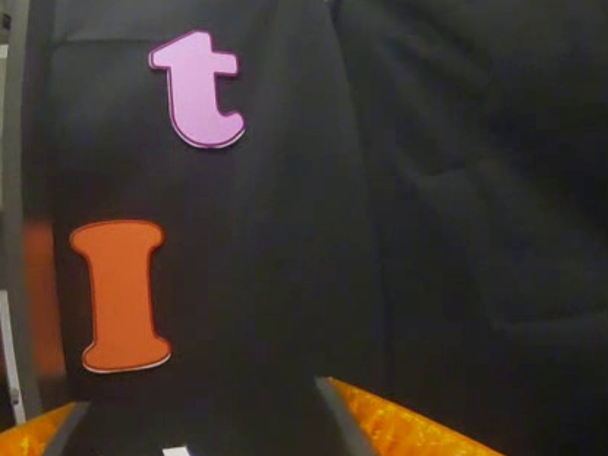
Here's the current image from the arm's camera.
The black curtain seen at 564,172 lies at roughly 74.7 cm from the camera.
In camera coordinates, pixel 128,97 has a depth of 83.9 cm.
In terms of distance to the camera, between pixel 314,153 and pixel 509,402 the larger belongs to pixel 314,153.
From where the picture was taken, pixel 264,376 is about 90.9 cm away.
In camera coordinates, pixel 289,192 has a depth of 96.7 cm.
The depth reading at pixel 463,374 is 89.1 cm.
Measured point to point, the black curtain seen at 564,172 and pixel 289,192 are 55.1 cm apart.
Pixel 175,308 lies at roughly 84.4 cm from the camera.
